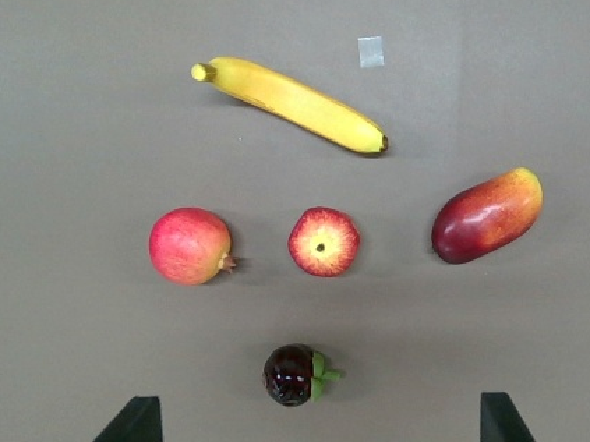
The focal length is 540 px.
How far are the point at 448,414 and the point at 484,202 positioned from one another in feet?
0.80

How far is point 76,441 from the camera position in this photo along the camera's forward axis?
65.0 centimetres

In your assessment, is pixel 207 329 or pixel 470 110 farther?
pixel 207 329

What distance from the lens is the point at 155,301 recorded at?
613 millimetres

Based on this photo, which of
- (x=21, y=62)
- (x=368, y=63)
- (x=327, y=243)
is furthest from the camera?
(x=21, y=62)

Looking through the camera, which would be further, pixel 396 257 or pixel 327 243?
pixel 396 257

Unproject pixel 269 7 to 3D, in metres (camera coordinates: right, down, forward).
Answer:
(-0.025, -0.218, 0.551)

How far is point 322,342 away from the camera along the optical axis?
58.9cm

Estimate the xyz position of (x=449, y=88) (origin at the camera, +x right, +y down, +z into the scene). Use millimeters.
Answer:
(158, -135, 532)

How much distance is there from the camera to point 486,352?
1.843 feet

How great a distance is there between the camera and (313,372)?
54.8 centimetres

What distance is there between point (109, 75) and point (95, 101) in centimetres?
3.1

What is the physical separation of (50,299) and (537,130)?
0.55m

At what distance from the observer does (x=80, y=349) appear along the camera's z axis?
634 millimetres

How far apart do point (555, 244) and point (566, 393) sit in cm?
16.3

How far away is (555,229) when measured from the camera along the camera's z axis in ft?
1.75

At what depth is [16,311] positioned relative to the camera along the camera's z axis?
2.099 feet

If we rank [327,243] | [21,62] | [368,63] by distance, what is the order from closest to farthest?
[327,243] → [368,63] → [21,62]

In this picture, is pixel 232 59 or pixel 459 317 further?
pixel 459 317

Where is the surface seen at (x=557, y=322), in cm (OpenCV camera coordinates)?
(27.7, 10.8, 54.5)

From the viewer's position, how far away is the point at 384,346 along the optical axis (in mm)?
579

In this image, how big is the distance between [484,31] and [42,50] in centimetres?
46.1

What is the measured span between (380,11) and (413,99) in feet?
0.31
